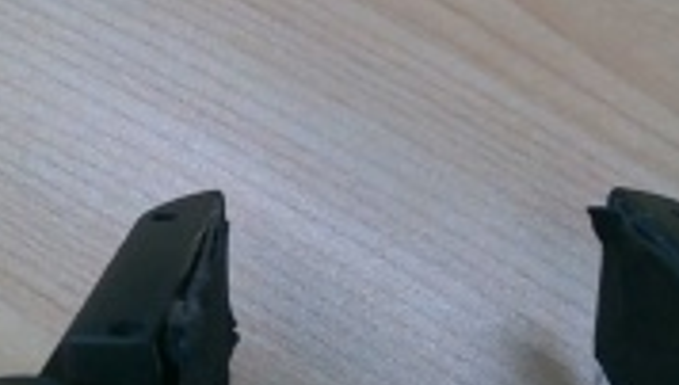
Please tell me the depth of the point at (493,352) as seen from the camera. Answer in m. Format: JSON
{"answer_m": 0.116}

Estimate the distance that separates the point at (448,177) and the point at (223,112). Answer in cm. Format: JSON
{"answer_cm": 3.8}

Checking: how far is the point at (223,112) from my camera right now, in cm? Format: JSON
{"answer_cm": 13.5}

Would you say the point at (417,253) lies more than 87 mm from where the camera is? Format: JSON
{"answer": true}

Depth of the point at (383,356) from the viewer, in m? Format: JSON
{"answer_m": 0.116}

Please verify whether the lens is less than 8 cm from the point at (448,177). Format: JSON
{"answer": false}

